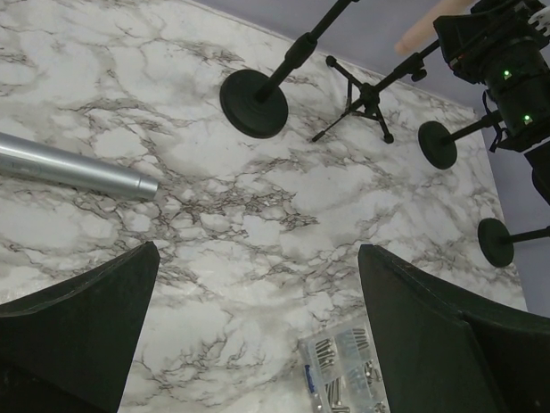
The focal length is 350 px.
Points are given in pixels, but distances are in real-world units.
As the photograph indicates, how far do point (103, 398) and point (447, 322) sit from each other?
0.097 meters

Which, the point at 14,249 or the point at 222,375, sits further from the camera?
the point at 222,375

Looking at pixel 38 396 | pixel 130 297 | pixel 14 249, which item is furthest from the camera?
pixel 14 249

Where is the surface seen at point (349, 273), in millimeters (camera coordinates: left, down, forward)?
(-114, 102, 532)

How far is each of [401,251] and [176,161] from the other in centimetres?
40.4

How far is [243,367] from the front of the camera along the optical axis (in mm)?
410

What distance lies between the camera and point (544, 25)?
37.8 centimetres

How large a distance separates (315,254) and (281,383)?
0.177 meters

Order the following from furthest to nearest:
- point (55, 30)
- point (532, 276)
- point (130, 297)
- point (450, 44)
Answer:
point (532, 276), point (450, 44), point (55, 30), point (130, 297)

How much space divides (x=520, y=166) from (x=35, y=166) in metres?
0.963

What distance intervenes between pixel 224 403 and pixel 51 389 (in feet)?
1.177

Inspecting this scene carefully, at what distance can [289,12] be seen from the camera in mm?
577

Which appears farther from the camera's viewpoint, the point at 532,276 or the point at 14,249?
the point at 532,276

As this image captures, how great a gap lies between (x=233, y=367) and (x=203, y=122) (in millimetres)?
316

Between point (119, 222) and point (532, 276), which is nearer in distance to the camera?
point (119, 222)

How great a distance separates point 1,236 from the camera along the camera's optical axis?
33.0 centimetres

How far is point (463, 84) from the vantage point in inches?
31.57

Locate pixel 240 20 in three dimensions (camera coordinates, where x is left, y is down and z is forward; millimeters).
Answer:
(57, -305, 571)

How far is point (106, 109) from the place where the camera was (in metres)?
0.416

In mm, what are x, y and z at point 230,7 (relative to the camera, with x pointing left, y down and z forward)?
(71, -317, 557)

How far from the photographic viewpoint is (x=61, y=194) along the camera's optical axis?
0.366m

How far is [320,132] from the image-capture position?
1.883 ft

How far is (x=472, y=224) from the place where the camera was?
2.435 feet
